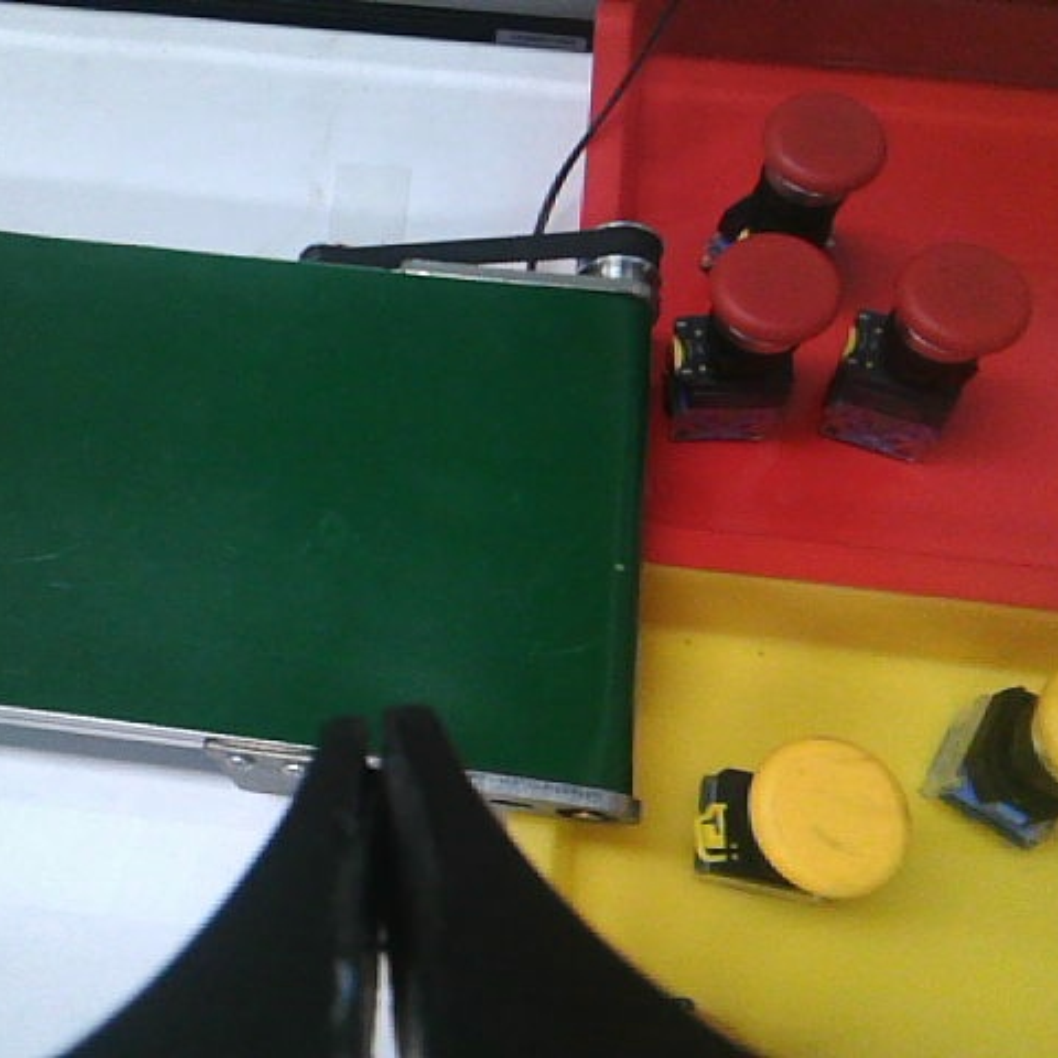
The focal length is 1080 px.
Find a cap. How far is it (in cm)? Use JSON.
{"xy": [829, 816], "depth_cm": 26.3}
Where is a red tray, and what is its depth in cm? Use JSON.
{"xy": [981, 519], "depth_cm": 37.1}
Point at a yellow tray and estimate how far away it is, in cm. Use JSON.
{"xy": [957, 964], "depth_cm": 31.7}
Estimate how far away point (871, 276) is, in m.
0.410
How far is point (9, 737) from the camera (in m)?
0.355
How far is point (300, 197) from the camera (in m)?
0.436
